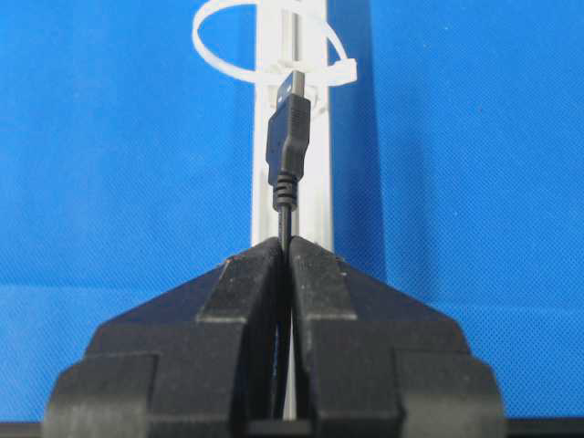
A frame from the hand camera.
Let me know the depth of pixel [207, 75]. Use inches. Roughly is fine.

The depth is 11 in.

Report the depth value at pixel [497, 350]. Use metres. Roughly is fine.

Around 0.22 m.

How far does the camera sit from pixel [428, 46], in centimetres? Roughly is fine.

The camera is 27 cm from pixel [428, 46].

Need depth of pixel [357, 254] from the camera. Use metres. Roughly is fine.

Somewhere near 0.24 m.

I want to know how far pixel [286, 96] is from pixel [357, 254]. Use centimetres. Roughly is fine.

It comes to 9 cm.

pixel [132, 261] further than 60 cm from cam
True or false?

false

